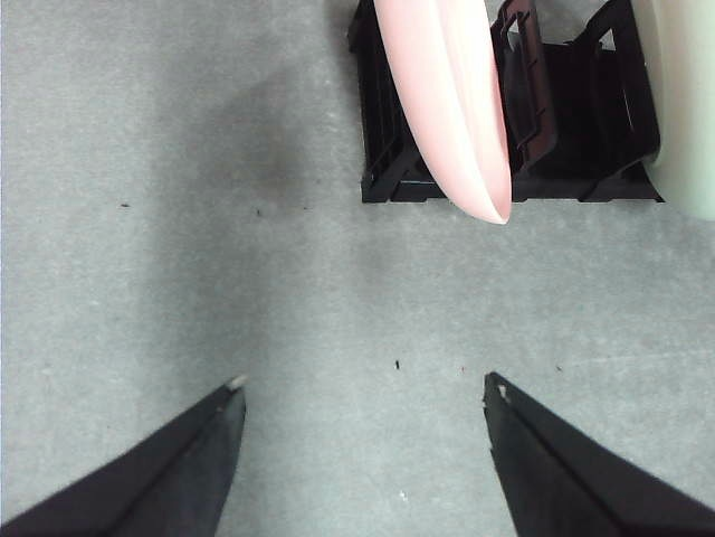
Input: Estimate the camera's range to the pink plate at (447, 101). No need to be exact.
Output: about 190 mm
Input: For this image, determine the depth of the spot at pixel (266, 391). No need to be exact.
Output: about 286 mm
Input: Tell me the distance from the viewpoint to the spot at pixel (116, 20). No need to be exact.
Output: about 309 mm
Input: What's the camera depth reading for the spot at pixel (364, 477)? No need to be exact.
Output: about 290 mm
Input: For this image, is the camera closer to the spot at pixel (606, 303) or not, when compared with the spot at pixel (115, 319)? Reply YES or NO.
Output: NO
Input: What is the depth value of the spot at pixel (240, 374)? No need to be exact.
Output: about 284 mm
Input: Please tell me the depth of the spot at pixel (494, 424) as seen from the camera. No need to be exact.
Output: about 112 mm
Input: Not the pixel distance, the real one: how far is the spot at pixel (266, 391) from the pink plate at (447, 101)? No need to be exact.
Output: about 184 mm
